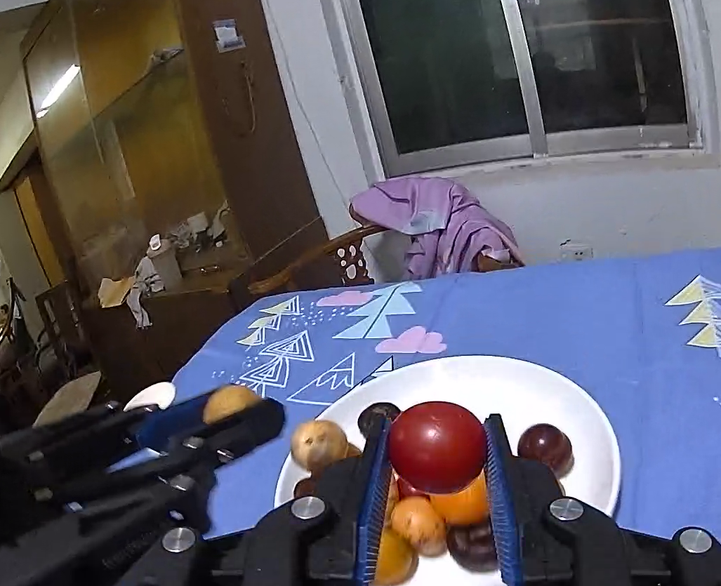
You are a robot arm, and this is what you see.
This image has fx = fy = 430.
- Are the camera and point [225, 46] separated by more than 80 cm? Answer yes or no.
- yes
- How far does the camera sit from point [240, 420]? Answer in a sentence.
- It's roughly 16 cm from the lens.
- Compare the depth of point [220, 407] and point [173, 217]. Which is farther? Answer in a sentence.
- The farther one is point [173, 217].
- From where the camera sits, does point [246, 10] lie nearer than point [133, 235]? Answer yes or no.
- yes
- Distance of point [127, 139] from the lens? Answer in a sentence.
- It's about 139 cm away.
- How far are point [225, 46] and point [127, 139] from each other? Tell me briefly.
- Around 53 cm, point to point.
